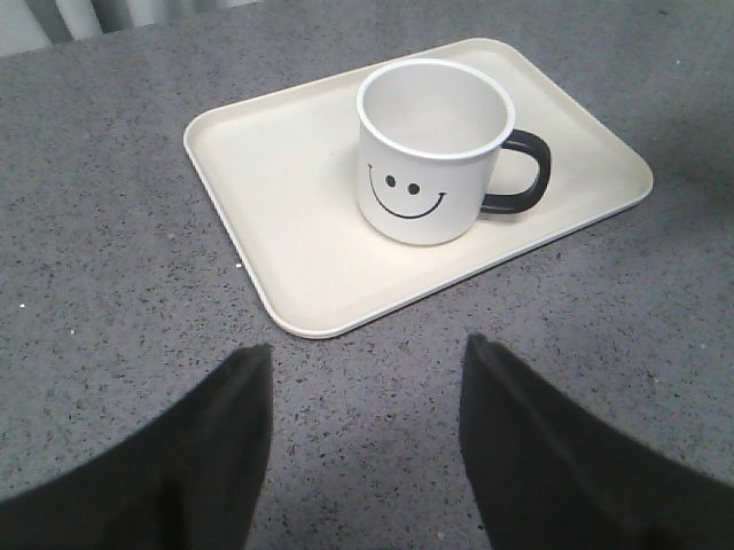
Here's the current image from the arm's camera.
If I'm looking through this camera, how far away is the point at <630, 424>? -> 31.2 cm
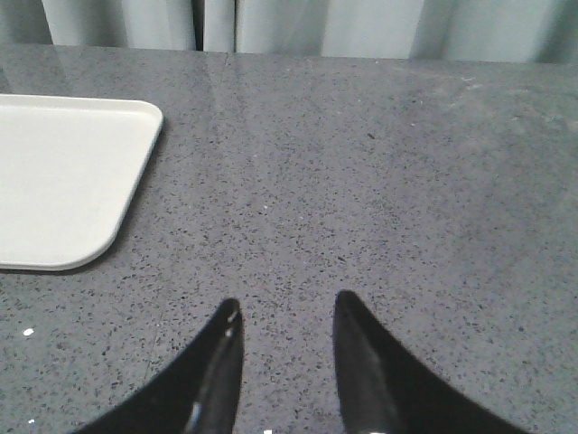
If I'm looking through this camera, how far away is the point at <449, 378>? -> 26.2 cm
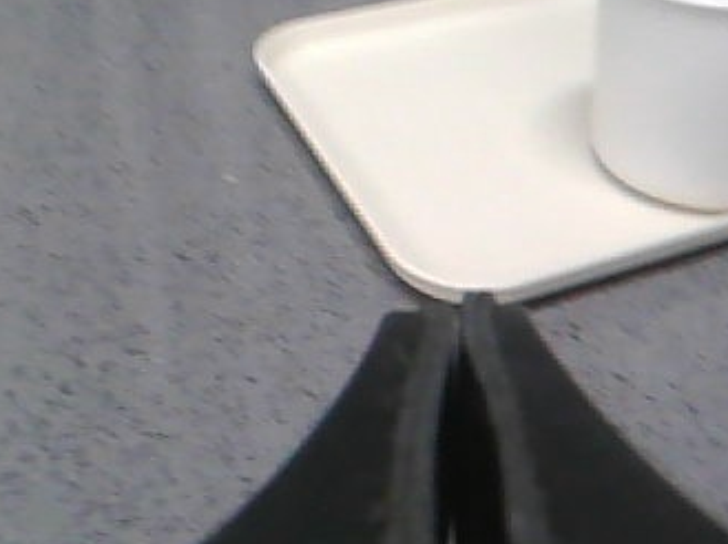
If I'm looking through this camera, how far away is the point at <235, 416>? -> 33.3 cm
